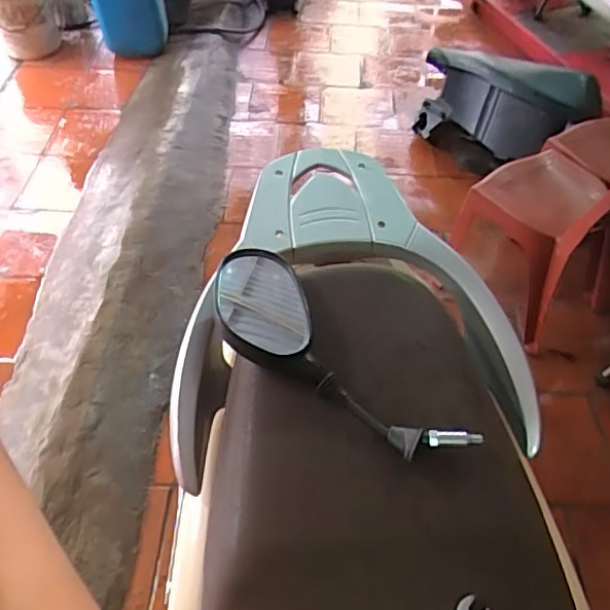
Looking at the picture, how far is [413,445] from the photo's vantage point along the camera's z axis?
0.508 m

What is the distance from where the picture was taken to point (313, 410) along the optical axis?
0.538 meters

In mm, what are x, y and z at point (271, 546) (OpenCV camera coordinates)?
(-29, 208, 501)

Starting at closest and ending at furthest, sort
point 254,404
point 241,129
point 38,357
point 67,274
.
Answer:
point 254,404 → point 38,357 → point 67,274 → point 241,129

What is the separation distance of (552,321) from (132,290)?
1.331m

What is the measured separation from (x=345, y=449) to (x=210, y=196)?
64.26 inches

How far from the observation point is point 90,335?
5.170ft

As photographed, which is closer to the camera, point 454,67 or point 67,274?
point 67,274

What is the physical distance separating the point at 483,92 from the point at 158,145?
1177 mm

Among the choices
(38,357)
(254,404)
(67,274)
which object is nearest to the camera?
(254,404)

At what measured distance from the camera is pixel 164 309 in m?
1.669

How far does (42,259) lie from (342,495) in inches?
69.95

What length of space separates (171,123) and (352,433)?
6.180ft

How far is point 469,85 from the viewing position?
2024mm

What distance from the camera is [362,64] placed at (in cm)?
258.7

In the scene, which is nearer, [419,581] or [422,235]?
[419,581]

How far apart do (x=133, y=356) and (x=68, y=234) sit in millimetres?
584

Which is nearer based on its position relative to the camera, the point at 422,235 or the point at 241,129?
the point at 422,235

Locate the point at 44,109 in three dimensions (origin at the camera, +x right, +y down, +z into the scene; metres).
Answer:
(-1.159, -0.870, 2.583)

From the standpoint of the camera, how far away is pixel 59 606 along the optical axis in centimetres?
19.3

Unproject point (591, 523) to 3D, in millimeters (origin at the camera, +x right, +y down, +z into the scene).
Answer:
(680, 517, 1389)

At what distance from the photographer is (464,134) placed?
216.7 cm

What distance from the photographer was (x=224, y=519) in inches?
20.74
